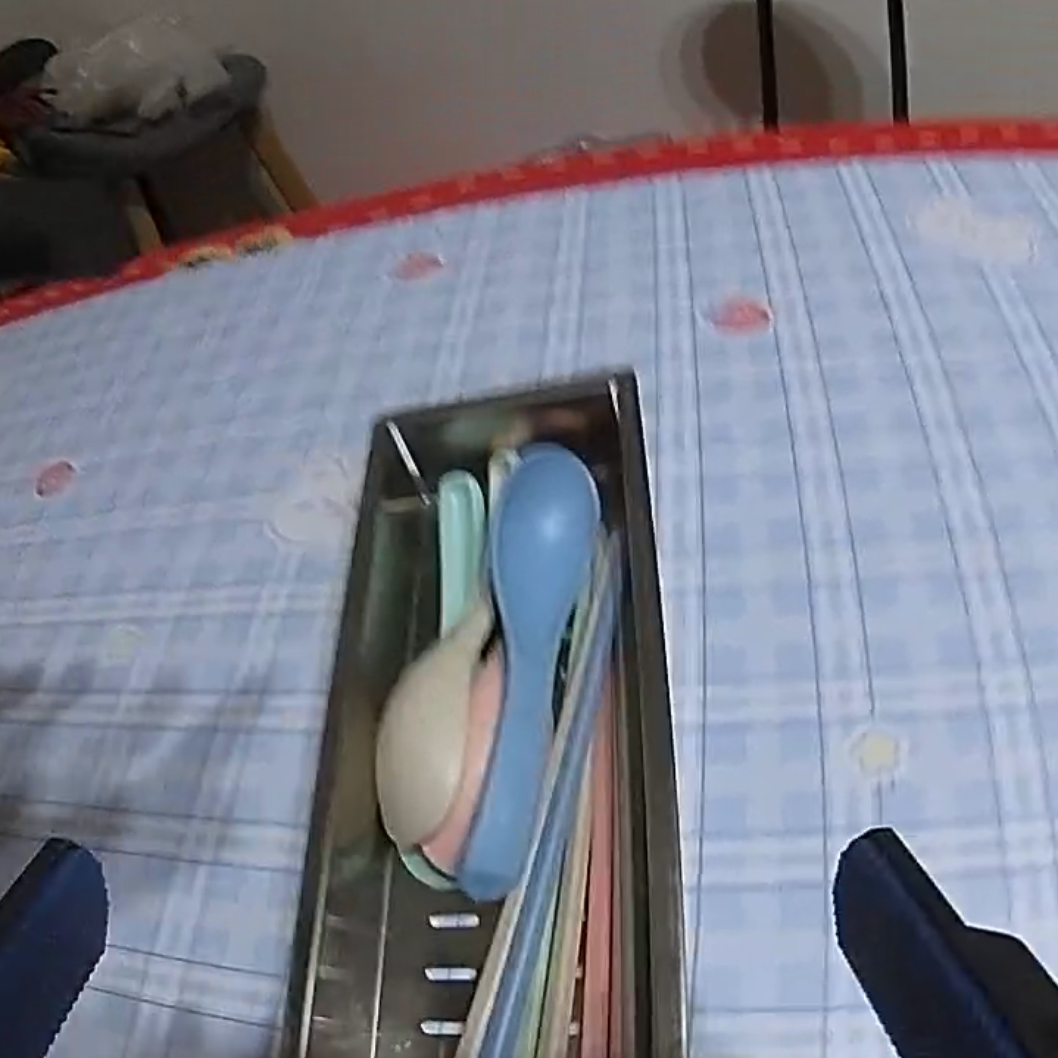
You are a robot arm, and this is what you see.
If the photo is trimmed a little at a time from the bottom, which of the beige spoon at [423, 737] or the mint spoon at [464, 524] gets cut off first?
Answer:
The beige spoon.
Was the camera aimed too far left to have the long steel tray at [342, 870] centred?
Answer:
No.
